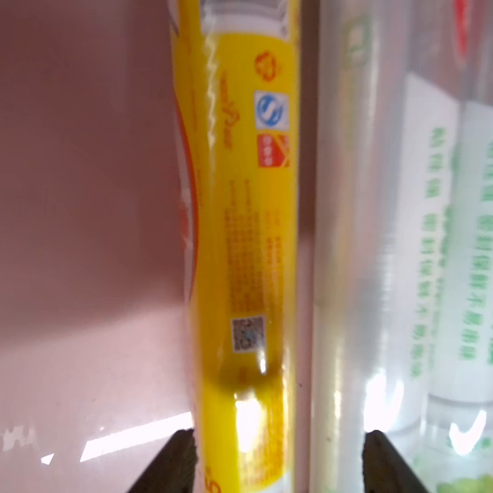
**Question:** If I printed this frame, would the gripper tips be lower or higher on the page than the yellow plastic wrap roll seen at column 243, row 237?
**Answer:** The gripper tips are lower in the frame.

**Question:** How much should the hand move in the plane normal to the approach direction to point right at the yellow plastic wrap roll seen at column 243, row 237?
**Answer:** It's 0.009 meters left and 0.055 meters up in the gripper's frame.

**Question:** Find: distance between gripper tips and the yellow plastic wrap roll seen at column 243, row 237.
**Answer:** Distance is 0.059 meters.

